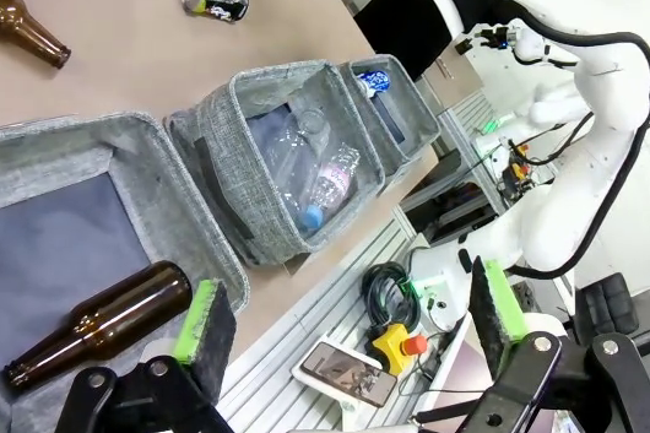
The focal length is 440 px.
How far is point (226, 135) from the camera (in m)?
0.472
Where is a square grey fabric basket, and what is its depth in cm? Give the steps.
Position in the image: (212, 137)
Opposite edges: (239, 74), (328, 242)
Apparent size = sqrt((328 - 239)^2 + (242 - 74)^2) = 190 px
Physical size ≈ 22.5 cm
Depth = focal length * physical size / apparent size = 440 * 22.5 / 190 = 52.1 cm
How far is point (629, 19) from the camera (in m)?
2.504
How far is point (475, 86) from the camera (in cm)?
256.1
